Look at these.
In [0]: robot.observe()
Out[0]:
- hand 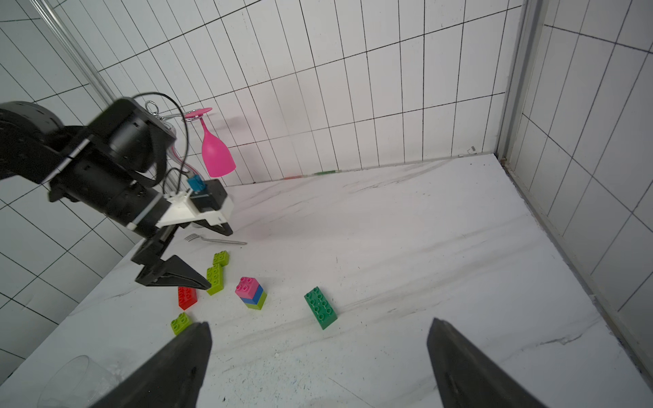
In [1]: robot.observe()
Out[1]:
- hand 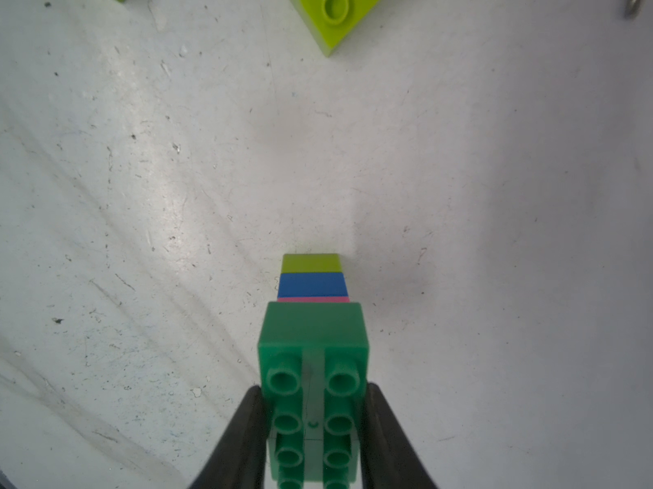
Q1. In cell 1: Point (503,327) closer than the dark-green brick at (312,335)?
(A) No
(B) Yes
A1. A

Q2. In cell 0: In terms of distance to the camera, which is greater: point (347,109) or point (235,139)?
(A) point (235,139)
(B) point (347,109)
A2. A

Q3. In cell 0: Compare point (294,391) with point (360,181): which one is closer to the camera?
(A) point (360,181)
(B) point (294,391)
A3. B

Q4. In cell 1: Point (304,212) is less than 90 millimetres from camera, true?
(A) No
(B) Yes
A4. A

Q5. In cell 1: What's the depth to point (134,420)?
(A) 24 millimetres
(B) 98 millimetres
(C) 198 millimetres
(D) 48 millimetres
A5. C

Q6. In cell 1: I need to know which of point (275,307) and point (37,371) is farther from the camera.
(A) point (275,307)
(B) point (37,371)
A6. B

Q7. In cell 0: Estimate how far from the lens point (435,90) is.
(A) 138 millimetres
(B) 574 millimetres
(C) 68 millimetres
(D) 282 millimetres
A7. B

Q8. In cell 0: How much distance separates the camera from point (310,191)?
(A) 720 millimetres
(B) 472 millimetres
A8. A

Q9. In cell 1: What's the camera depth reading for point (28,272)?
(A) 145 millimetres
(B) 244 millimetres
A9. A

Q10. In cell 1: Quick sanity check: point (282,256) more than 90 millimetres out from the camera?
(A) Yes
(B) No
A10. A

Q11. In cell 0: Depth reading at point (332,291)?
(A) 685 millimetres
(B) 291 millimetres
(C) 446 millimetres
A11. C

